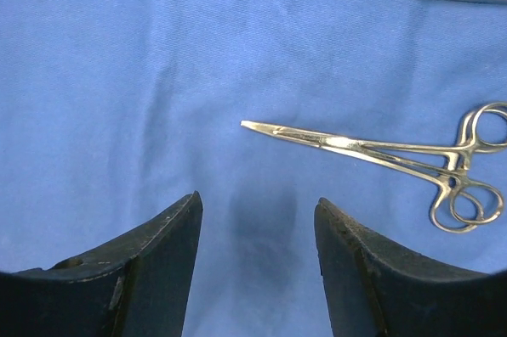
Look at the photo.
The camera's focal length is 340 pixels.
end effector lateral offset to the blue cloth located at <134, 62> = 61 millimeters left
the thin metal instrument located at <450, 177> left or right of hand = right
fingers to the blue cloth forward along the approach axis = 63 millimeters
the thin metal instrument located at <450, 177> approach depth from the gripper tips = 27 millimeters
